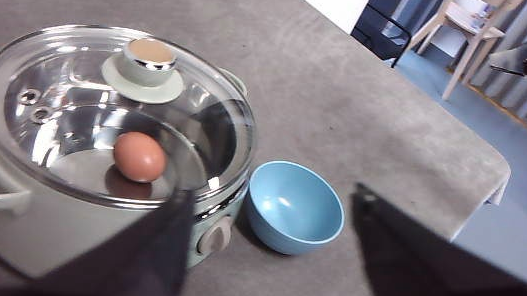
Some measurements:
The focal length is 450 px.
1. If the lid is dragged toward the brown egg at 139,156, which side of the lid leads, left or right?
right
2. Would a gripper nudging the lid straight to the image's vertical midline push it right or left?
right
